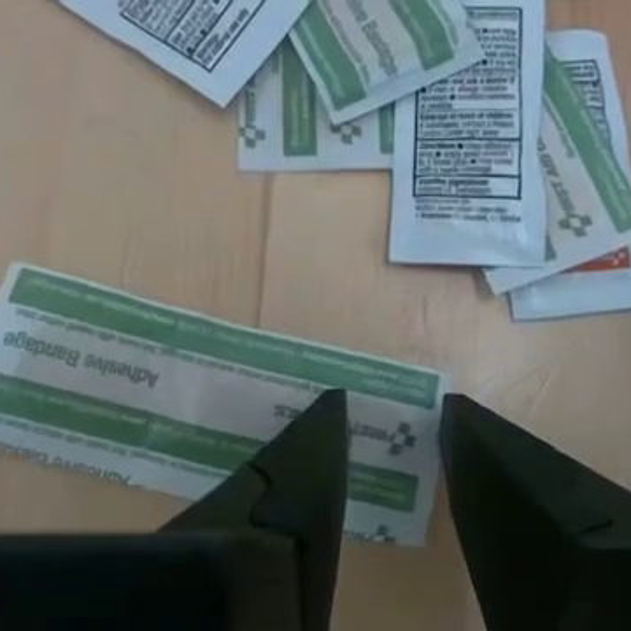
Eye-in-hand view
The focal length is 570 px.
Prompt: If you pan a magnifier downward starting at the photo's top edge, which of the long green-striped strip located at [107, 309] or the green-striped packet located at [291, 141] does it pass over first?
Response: the green-striped packet

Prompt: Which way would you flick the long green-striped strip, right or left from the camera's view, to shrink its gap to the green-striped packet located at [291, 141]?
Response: right

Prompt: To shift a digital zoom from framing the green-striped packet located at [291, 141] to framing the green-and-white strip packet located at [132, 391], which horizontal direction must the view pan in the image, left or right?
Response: left

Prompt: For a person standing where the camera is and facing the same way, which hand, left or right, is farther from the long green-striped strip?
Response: right

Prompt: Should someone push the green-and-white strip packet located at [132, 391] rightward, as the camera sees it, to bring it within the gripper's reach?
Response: yes

